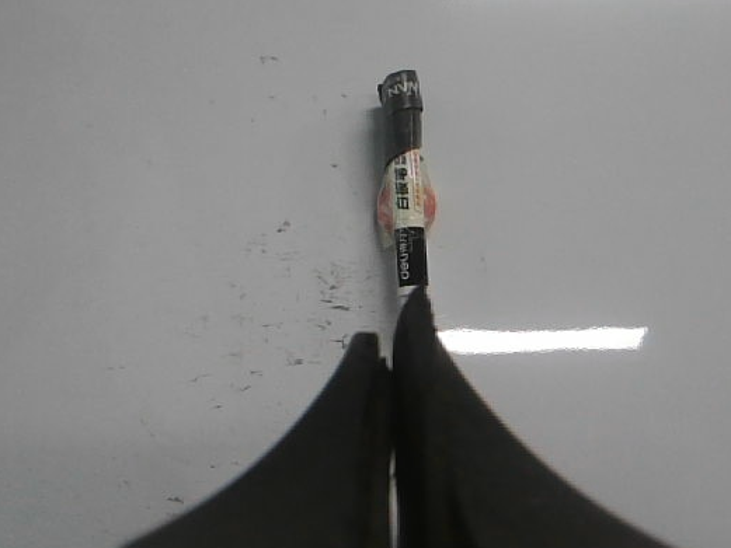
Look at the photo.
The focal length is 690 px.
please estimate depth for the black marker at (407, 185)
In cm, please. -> Depth: 32.7 centimeters.
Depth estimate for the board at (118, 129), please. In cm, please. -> Maybe 35.9 centimeters.
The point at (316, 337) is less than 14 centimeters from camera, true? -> no
